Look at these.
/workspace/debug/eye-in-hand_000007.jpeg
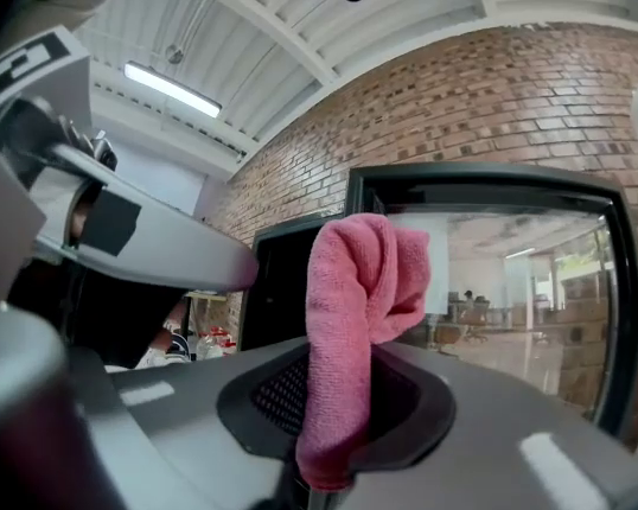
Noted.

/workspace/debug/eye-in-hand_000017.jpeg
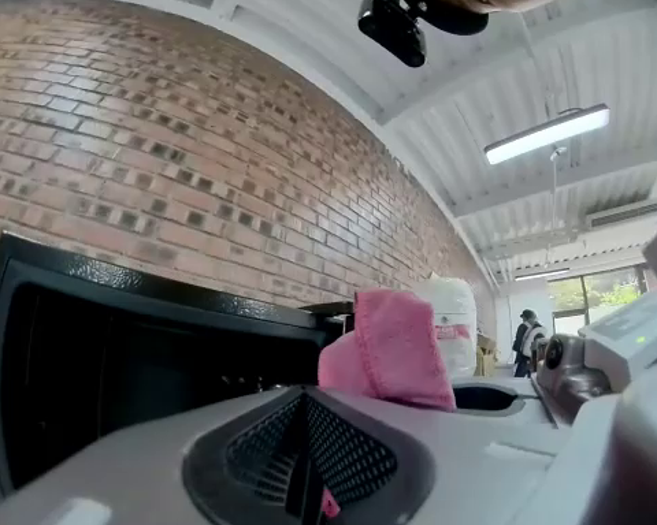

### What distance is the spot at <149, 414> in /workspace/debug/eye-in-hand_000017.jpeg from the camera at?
The depth is 263 millimeters.

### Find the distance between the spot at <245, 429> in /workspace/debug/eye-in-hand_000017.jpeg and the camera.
55 millimeters.

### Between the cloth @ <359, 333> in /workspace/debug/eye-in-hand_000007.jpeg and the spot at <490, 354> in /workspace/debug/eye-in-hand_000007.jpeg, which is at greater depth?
The spot at <490, 354> in /workspace/debug/eye-in-hand_000007.jpeg is the farther one.

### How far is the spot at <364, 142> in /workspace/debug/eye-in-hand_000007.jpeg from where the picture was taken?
It's 779 millimeters away.

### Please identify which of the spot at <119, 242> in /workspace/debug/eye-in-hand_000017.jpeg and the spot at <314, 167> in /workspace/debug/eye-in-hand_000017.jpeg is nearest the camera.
The spot at <119, 242> in /workspace/debug/eye-in-hand_000017.jpeg is closer to the camera.

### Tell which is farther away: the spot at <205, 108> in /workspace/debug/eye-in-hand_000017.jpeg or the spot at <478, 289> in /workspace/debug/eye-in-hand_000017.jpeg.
The farther one is the spot at <478, 289> in /workspace/debug/eye-in-hand_000017.jpeg.

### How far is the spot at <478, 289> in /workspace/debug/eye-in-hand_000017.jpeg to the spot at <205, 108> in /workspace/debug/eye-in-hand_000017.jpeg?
3835 millimeters or so.

